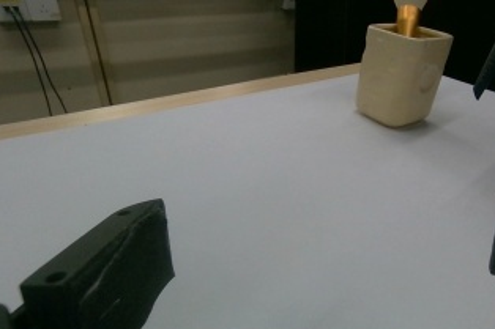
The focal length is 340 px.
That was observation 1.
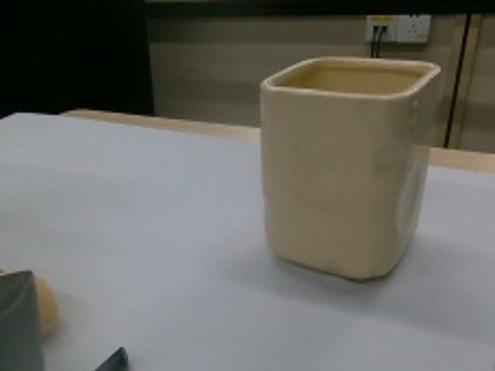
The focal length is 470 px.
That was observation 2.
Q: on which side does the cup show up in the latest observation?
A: right
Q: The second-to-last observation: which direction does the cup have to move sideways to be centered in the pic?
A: left
